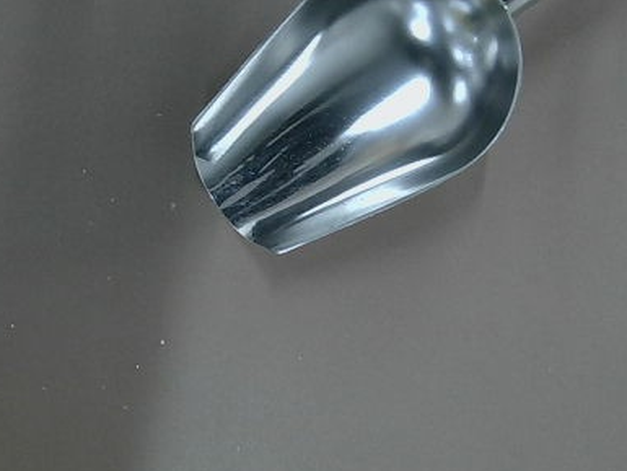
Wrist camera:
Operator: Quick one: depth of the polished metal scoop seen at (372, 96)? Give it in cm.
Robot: 32.8
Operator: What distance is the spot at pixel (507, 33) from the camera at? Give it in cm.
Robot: 31.4
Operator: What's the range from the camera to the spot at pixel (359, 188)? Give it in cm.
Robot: 33.1
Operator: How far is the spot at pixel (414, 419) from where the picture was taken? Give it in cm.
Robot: 35.4
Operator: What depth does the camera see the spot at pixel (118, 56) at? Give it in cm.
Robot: 35.0
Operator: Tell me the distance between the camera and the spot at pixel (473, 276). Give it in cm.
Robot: 35.5
